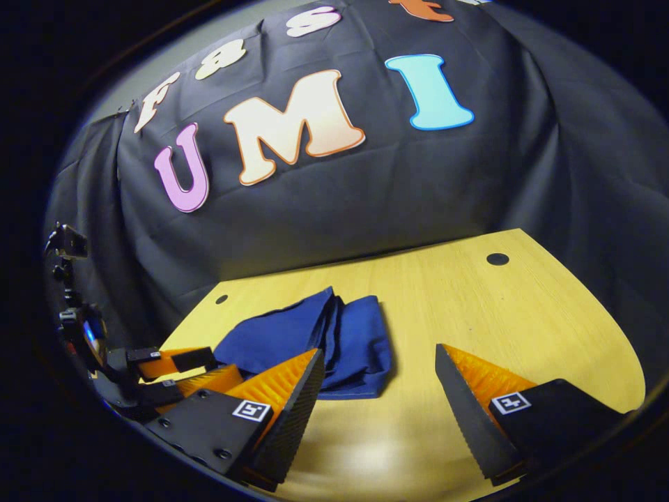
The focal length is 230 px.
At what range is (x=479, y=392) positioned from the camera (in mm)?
68

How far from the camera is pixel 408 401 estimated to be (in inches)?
9.18

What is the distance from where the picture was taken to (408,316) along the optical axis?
40.2 cm

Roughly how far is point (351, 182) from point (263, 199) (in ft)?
0.809

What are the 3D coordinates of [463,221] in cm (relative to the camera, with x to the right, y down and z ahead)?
(34.4, -10.0, 54.7)

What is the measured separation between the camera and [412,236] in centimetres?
59.3

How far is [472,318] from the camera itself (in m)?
0.333

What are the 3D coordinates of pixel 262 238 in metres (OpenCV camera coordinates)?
(-0.216, -0.047, 0.666)

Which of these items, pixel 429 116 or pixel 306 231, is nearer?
pixel 429 116

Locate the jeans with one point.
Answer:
(321, 341)

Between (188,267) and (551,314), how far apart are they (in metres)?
1.084

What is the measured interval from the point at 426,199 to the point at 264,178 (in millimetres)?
426

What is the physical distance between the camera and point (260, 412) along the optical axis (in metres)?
0.064

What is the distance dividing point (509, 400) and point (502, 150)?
2.094 feet

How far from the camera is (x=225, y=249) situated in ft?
2.309

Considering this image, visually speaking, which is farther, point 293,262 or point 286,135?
point 293,262

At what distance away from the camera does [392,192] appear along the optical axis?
54.1 cm

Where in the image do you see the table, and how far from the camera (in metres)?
(488,314), 0.324 metres
